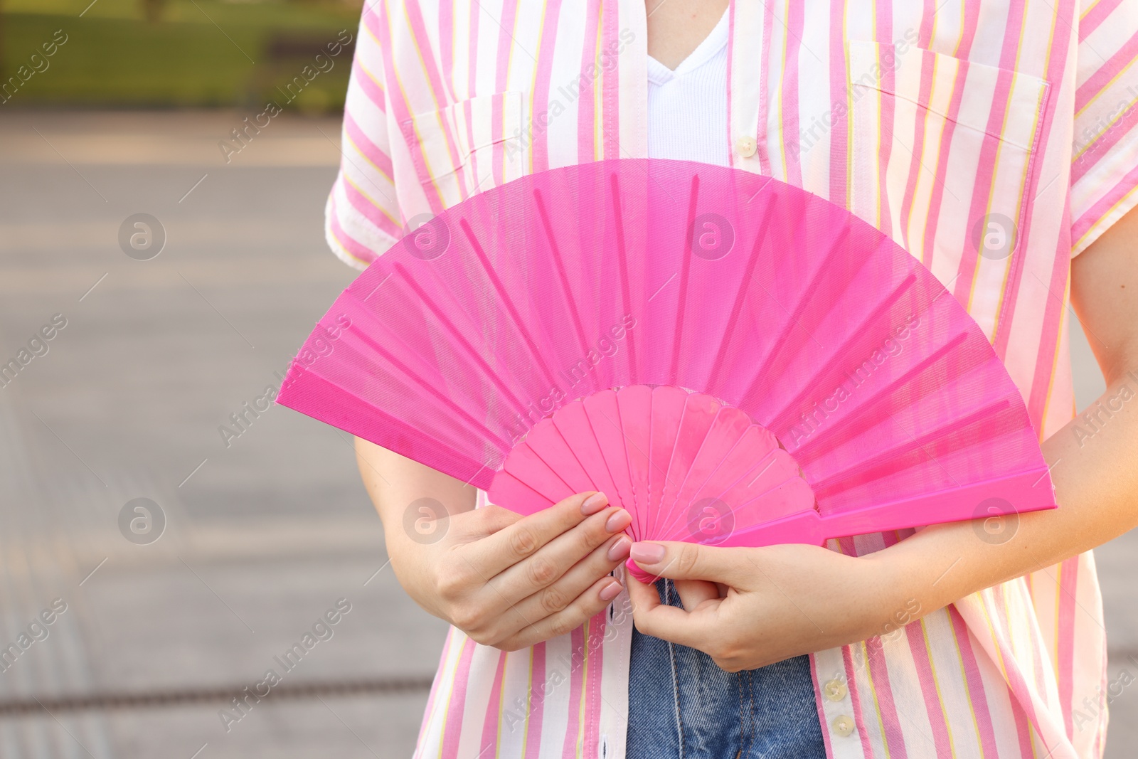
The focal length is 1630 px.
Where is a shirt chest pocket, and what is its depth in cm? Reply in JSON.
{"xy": [944, 151], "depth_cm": 92.3}
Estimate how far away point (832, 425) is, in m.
0.92
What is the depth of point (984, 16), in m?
0.91
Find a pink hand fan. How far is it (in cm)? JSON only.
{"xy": [676, 358], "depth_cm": 94.5}
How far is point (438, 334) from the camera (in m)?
0.96
